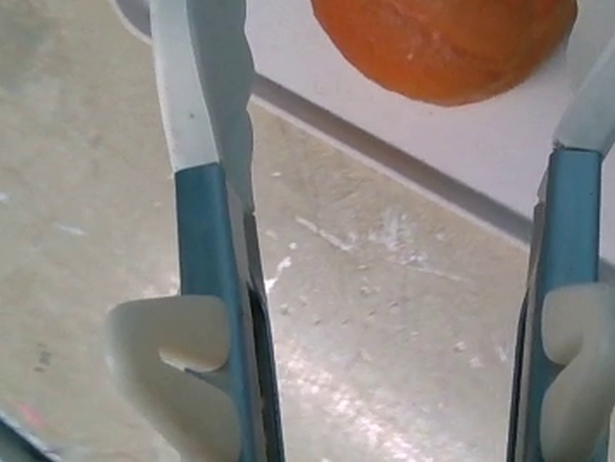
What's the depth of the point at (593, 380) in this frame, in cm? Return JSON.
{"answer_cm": 6.5}
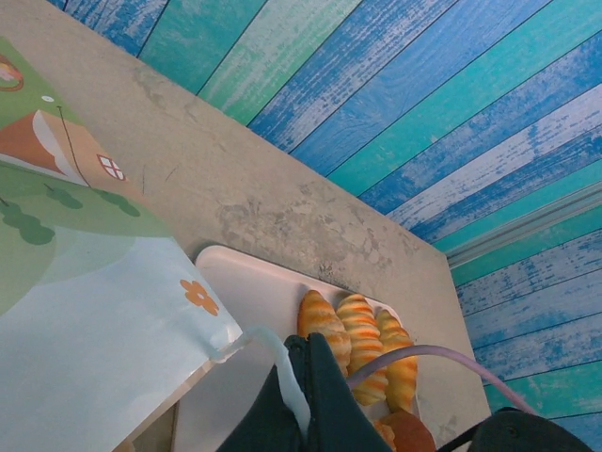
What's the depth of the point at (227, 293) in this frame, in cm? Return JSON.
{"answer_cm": 41.7}
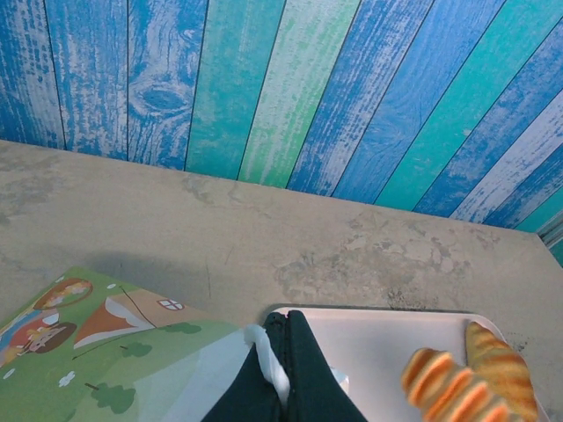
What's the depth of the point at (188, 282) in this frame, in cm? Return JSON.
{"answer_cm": 44.5}
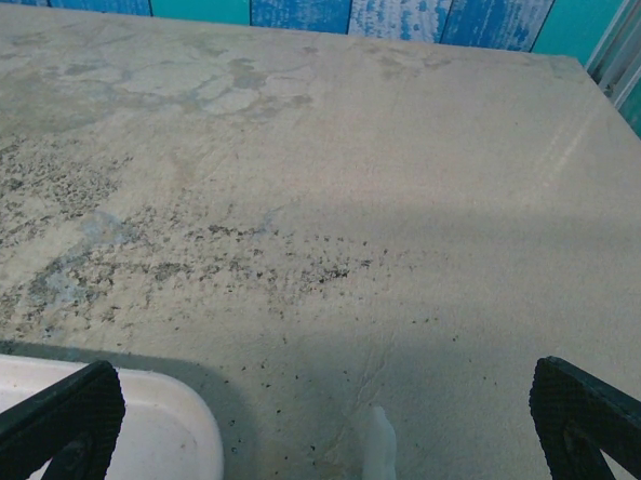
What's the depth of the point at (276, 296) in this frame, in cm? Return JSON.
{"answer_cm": 20.2}
